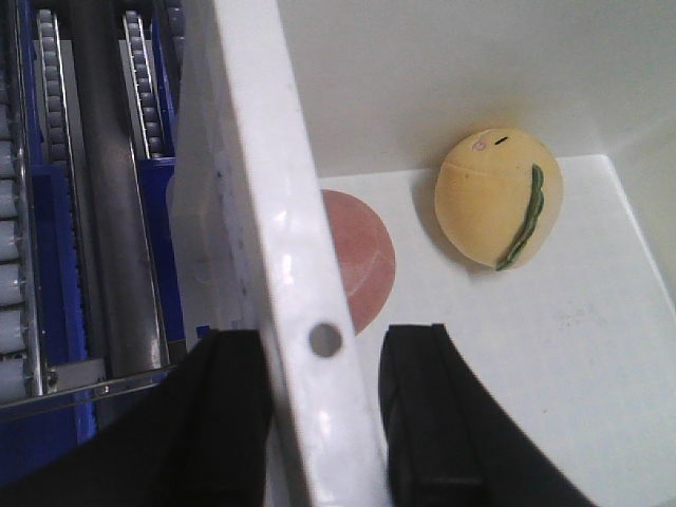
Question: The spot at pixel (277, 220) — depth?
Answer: The distance between the camera and the spot at pixel (277, 220) comes out to 3.9 inches.

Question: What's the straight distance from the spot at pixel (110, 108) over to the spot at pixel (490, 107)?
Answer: The vector from the spot at pixel (110, 108) to the spot at pixel (490, 107) has a length of 11.3 inches.

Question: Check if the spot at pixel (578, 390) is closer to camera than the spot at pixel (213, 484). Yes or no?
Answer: No.

